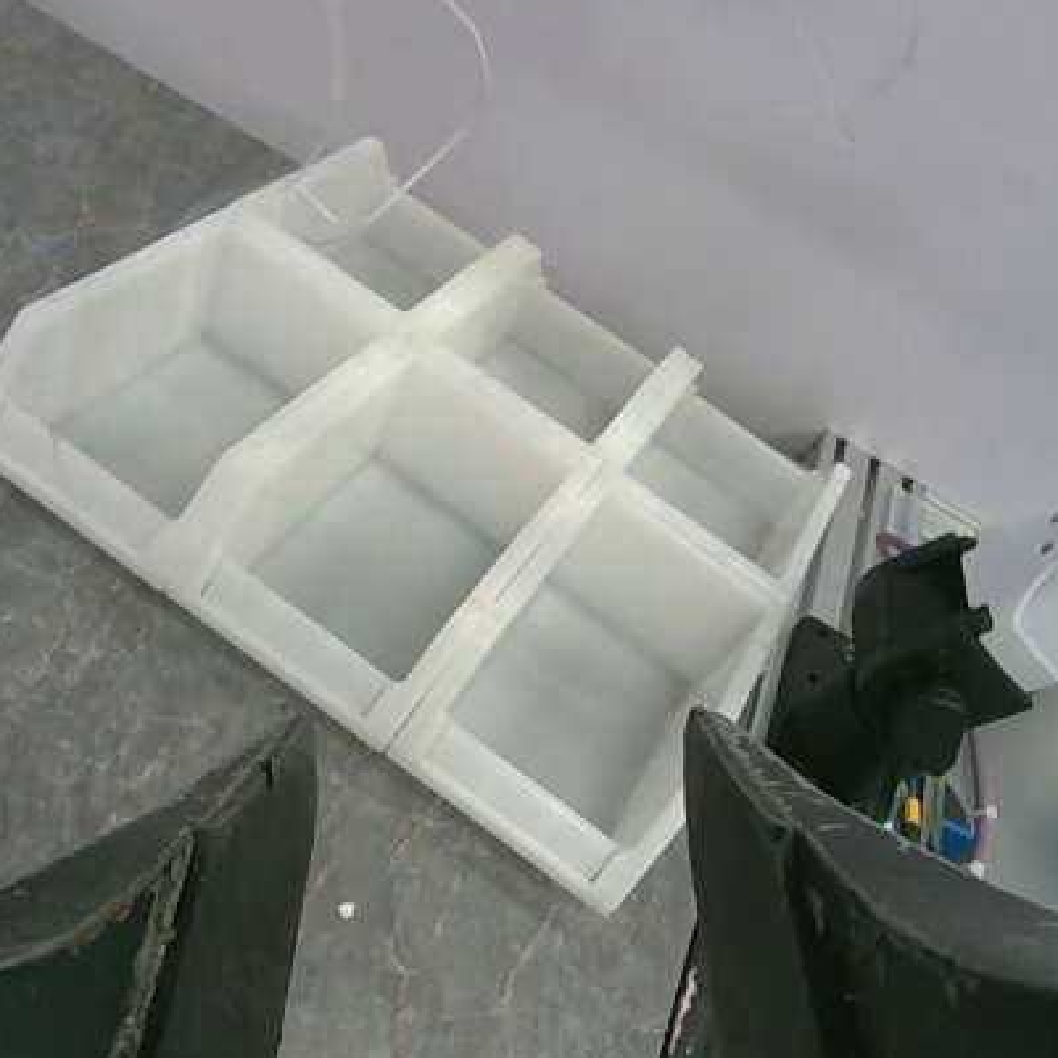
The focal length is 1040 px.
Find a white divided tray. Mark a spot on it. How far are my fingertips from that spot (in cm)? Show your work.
Where the fingertips would meet: pixel (496, 745), depth ≈ 14.9 cm
White divided tray: pixel (481, 526), depth ≈ 58.0 cm
Ahead = object depth - fingertip depth = 58.0 - 14.9 = 43.1 cm
Right of the fingertips ≈ -1.5 cm
Down from the fingertips ≈ -6.6 cm
Distance = √(ahead² + right² + down²) = √(43.1² + (-1.5)² + (-6.6)²) = 43.6 cm
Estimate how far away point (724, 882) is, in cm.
12.1
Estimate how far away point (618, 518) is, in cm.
53.3
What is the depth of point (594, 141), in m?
0.703
